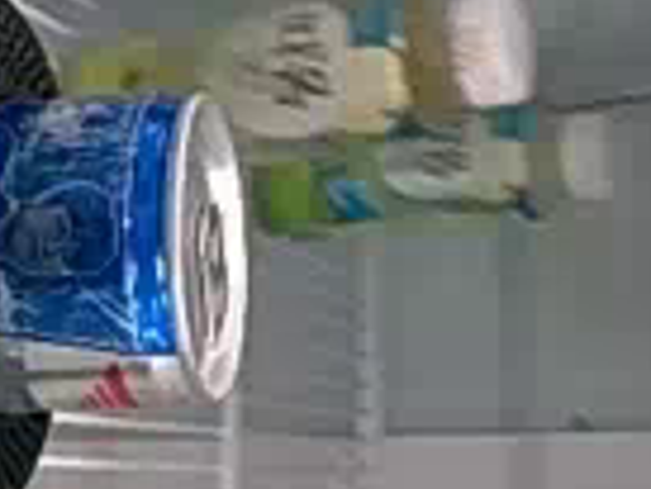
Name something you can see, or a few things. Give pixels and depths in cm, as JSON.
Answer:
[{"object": "can", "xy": [73, 235], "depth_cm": 15.5}]

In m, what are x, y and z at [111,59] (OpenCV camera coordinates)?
(-0.080, -0.070, 0.394)

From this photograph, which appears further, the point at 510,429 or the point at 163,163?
the point at 510,429

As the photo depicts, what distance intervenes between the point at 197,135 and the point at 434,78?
18.9cm

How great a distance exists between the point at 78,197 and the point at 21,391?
1.24 inches

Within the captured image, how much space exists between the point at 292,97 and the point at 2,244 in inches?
8.31

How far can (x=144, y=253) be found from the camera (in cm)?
15.4

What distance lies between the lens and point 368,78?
345 millimetres

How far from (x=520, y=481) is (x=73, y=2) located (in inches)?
14.24

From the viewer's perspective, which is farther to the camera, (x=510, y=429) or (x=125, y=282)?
(x=510, y=429)

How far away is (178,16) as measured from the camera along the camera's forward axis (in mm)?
484

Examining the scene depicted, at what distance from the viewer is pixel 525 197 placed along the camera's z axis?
0.471m

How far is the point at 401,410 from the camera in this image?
25.52 inches

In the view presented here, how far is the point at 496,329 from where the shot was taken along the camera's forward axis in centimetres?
63.3

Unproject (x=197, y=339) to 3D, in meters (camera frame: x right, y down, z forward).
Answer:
(-0.020, 0.015, 0.161)

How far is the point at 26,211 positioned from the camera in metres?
0.157

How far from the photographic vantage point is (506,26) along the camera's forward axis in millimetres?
338
